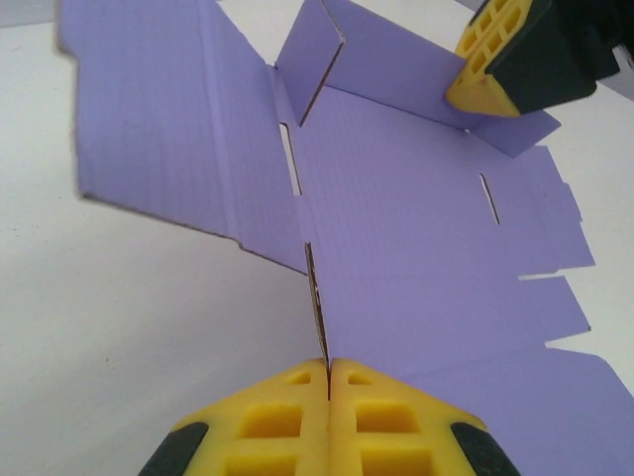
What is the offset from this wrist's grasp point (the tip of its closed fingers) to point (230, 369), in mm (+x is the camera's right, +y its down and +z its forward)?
(-49, 39, 126)

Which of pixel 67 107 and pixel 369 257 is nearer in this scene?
pixel 369 257

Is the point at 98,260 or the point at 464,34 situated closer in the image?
the point at 464,34

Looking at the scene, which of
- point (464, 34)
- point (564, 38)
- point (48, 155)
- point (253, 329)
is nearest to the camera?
point (564, 38)

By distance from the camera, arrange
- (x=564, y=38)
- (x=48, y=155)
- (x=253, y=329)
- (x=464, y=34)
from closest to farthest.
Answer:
(x=564, y=38) < (x=464, y=34) < (x=253, y=329) < (x=48, y=155)

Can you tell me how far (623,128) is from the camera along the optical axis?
1.577 feet

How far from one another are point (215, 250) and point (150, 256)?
0.042 meters

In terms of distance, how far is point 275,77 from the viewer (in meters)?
0.170

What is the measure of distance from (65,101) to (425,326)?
0.343m

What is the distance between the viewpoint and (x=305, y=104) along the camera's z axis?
0.518ft

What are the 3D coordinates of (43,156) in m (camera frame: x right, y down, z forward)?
(-0.202, -0.061, 0.287)

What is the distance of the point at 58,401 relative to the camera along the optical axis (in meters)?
0.192

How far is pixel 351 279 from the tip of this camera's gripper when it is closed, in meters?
0.068

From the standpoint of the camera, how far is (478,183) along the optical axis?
0.230m

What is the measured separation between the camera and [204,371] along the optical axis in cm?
21.5

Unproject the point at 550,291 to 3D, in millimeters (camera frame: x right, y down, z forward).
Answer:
(141, 31, 229)

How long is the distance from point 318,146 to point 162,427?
158 millimetres

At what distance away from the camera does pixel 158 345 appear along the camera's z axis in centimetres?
21.9

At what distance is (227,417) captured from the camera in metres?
0.066

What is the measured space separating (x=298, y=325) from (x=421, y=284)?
9.5 centimetres

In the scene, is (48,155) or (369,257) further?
(48,155)

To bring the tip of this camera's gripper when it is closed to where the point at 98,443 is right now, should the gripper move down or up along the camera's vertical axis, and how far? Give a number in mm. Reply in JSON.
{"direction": "down", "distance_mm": 64}

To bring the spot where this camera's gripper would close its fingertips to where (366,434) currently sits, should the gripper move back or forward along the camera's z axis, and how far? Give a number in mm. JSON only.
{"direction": "back", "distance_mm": 32}

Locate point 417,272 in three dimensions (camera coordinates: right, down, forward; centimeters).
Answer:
(4.8, 1.6, 17.9)

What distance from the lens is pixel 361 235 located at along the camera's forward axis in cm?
16.9

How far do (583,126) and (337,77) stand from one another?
1.388 ft

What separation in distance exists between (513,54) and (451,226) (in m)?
0.084
